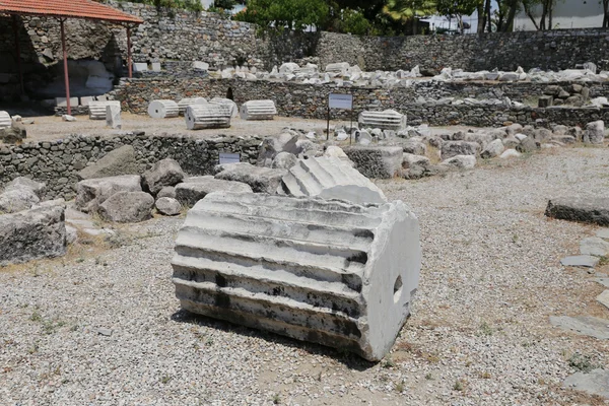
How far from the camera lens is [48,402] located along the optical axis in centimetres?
385

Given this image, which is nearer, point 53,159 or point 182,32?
point 53,159

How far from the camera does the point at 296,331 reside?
452 cm

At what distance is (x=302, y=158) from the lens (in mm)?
9438

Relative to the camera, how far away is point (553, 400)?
387 centimetres

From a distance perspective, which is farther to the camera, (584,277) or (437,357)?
(584,277)

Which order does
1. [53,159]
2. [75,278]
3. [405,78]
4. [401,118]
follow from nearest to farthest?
[75,278] → [53,159] → [401,118] → [405,78]

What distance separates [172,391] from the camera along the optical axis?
156 inches

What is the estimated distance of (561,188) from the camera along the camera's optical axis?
34.2 feet

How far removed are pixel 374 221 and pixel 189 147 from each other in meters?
11.2

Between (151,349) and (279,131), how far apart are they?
1275 centimetres

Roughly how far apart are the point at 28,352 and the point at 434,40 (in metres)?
28.6

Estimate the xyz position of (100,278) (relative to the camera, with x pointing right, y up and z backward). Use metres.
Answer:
(-2.18, -0.81, -6.23)

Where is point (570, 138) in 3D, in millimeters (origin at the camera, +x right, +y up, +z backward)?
(6896, 1668, -15086)

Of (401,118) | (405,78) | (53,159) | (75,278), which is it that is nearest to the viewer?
(75,278)

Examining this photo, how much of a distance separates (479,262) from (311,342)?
2.82 metres

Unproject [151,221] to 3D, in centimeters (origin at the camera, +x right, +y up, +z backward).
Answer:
(-233, -29, -889)

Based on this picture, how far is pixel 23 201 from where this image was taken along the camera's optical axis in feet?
30.2

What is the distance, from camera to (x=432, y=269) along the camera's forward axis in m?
6.34

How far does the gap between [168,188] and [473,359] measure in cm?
690

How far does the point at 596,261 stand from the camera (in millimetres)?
6512

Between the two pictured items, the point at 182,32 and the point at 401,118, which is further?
the point at 182,32

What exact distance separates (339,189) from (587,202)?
141 inches
